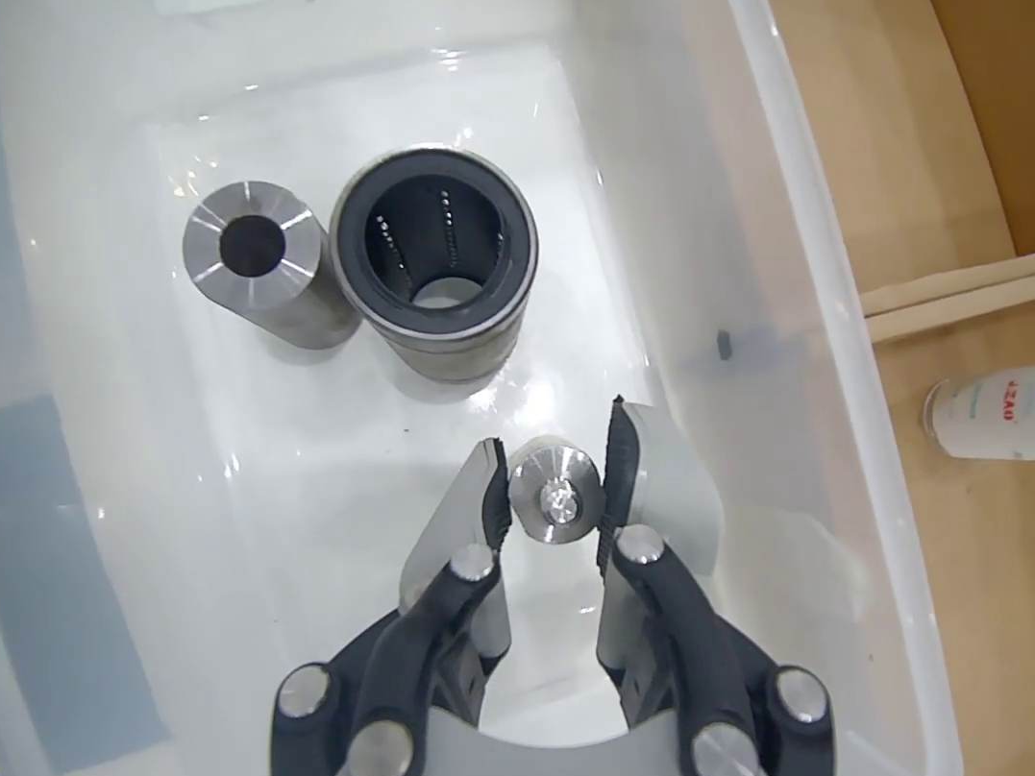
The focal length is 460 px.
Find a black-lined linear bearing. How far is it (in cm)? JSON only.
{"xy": [434, 260], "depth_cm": 16.5}
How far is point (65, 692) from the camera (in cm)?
16.4
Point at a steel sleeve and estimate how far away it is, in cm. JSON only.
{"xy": [256, 264], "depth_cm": 13.5}
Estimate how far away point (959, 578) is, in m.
0.22
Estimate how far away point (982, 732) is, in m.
0.22
